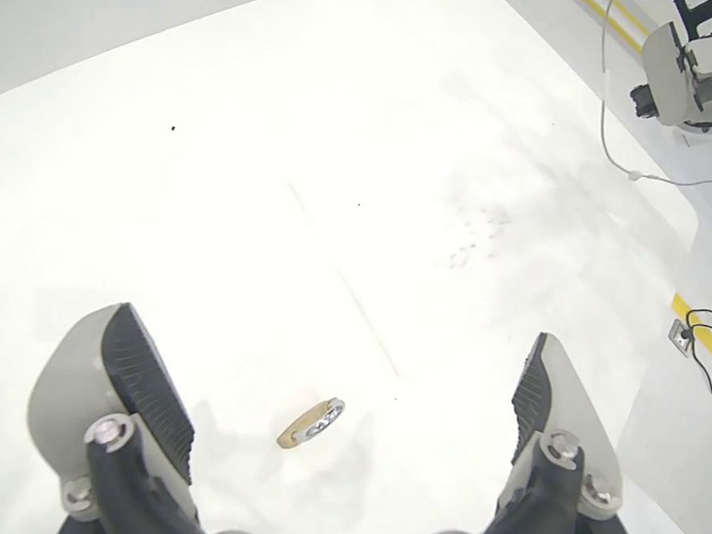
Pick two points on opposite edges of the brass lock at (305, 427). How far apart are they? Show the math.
True size ≈ 5.6 cm
Edge pixels: (280, 447), (341, 401)
Size in the image = √((341 − 280)² + (447 − 401)²) = 76 px
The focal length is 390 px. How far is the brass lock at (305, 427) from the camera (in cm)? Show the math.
Distance = focal length × true size ÷ size in the image = 390 × 5.6 ÷ 76 = 28.7 cm
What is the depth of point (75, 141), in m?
0.281
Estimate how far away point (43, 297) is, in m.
0.244
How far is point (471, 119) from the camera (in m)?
0.449
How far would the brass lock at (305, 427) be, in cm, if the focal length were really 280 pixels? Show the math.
Distance = focal length × true size ÷ size in the image = 280 × 5.6 ÷ 76 = 20.6 cm
